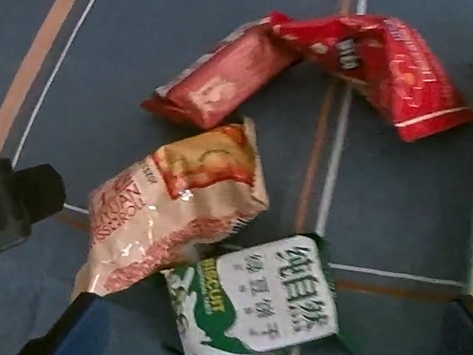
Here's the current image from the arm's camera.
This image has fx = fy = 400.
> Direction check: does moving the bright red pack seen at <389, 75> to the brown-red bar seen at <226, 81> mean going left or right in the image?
left
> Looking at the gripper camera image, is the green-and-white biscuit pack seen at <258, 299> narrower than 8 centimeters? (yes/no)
yes
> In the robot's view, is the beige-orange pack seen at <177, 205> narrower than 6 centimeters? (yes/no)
yes
